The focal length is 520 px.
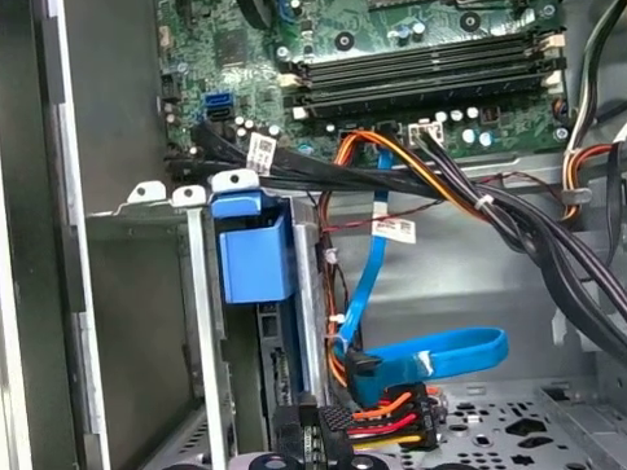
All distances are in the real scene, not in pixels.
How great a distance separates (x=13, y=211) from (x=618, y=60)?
32.7 centimetres

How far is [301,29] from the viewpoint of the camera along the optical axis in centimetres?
32.0

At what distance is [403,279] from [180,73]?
0.643ft

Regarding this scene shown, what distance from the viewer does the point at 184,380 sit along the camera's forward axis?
1.046ft

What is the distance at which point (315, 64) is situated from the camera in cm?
31.2

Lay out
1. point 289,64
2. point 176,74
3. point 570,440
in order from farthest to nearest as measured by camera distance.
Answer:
point 176,74, point 289,64, point 570,440

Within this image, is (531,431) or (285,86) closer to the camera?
(531,431)

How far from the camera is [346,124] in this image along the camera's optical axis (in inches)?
12.32

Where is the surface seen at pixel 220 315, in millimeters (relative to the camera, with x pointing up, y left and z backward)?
(-30, 35, -192)

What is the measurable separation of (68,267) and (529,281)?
0.27 meters

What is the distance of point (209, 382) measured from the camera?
0.622ft

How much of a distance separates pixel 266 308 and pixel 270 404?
0.04 meters

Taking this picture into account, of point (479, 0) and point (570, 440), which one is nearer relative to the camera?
point (570, 440)

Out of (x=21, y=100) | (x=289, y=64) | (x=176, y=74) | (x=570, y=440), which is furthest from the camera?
(x=176, y=74)

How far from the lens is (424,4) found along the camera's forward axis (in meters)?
0.31

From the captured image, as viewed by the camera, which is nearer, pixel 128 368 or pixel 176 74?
pixel 128 368

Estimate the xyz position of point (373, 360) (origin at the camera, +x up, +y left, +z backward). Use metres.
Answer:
(-0.049, -0.023, -0.204)

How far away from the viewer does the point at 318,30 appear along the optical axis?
32.0 cm

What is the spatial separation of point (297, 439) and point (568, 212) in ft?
0.72

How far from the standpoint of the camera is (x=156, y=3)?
1.077ft

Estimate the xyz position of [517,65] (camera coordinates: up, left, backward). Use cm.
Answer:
(9.7, -11.6, -30.1)

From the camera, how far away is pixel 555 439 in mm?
262

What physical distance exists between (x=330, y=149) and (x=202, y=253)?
0.15m
